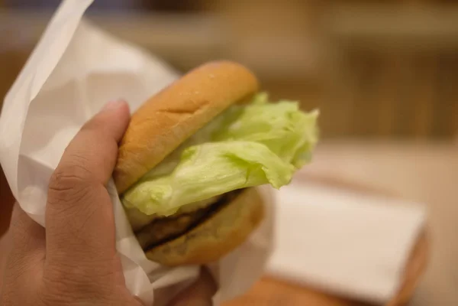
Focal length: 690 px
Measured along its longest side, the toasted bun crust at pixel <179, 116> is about 91 mm.
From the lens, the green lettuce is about 368 mm away.
